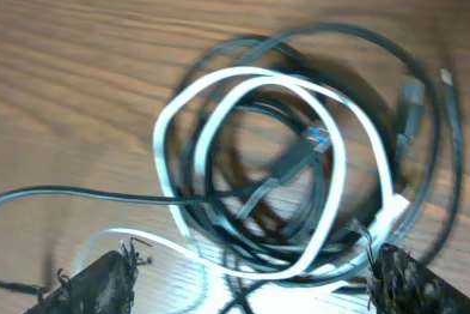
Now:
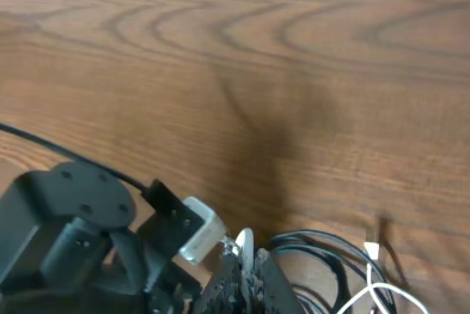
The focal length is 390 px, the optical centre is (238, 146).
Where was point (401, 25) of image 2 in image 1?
out of view
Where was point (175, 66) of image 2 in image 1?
out of view
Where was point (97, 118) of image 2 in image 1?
out of view
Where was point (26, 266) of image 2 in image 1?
moved
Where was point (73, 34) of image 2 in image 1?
out of view
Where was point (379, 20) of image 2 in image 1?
out of view
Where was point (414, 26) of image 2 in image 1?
out of view
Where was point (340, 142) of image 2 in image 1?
out of view
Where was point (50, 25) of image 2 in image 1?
out of view
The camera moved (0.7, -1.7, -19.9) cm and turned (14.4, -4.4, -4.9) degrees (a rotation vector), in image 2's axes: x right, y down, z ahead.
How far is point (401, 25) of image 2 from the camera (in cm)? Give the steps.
Match in image 1: out of view, so can't triangulate
Depth ≈ 42.3 cm
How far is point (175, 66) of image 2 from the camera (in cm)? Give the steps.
Match in image 1: out of view, so can't triangulate
Depth ≈ 53.5 cm
